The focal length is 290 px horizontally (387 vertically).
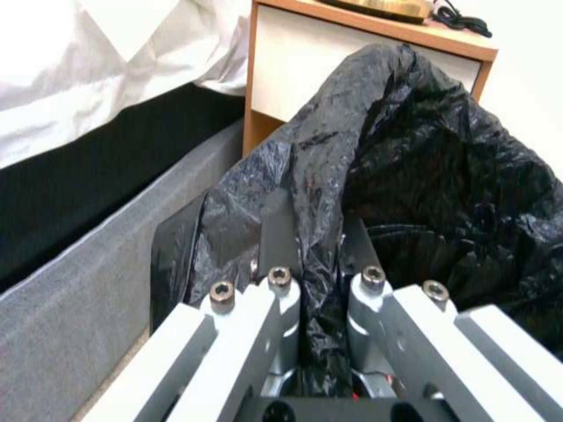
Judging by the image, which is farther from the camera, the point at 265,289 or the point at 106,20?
the point at 106,20

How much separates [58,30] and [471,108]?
334 millimetres

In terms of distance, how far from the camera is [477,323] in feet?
0.25

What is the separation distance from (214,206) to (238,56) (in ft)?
1.62

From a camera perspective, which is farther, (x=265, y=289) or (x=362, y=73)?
(x=362, y=73)

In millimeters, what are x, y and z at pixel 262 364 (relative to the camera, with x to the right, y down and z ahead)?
(-5, 32, 79)

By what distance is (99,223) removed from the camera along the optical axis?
432 mm

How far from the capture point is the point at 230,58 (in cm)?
57.7

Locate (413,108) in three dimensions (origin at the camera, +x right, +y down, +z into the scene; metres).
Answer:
(0.075, -0.043, 0.161)

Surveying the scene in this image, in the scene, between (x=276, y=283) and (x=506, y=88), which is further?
(x=506, y=88)

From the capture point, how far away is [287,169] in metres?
0.14

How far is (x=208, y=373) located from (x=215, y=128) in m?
0.63

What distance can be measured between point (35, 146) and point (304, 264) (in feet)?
0.97

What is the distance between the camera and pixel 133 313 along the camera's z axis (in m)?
0.49

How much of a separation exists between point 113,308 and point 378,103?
45.9 cm

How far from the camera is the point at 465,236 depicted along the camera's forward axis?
194mm

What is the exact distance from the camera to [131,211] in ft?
1.50

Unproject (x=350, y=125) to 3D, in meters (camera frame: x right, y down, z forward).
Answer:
(0.030, -0.028, 0.125)

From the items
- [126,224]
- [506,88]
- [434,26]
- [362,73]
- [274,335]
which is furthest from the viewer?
[506,88]

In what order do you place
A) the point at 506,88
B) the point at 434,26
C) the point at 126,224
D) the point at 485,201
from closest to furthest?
the point at 485,201, the point at 126,224, the point at 434,26, the point at 506,88

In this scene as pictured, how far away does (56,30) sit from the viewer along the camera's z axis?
0.25 meters

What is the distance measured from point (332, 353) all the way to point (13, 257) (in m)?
0.41

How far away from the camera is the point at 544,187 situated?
0.587ft
